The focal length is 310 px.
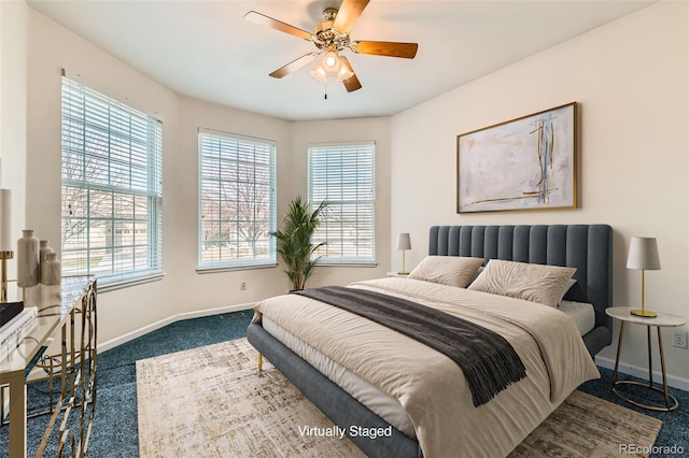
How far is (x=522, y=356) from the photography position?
1.62 m

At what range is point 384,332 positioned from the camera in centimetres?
171

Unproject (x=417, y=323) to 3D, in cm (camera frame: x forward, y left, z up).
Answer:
(183, -43, -55)

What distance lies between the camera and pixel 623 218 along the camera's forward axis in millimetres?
2492

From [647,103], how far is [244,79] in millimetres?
3618

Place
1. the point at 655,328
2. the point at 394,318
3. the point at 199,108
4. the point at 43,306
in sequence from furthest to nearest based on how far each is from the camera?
the point at 199,108
the point at 655,328
the point at 394,318
the point at 43,306

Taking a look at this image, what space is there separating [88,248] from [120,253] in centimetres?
34

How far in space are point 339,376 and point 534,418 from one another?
0.98 m

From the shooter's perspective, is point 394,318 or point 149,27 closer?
point 394,318

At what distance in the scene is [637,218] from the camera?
242 cm

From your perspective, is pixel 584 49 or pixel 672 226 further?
pixel 584 49

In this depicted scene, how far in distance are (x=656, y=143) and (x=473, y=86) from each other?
5.83 feet

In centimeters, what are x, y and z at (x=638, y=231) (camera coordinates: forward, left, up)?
(242, -228, -2)

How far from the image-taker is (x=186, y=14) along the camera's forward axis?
94.0 inches

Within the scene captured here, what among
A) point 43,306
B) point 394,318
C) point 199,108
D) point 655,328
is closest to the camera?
point 43,306

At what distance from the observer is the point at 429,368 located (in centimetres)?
132

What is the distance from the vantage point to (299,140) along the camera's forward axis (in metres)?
4.84

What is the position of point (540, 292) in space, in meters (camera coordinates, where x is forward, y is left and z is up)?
(2.36, -1.48, -0.48)

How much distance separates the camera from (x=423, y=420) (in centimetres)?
118

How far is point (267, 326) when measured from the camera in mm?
2447

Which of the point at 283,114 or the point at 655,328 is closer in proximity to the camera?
the point at 655,328

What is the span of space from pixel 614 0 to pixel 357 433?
3335 mm

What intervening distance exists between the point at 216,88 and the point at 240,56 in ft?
2.89
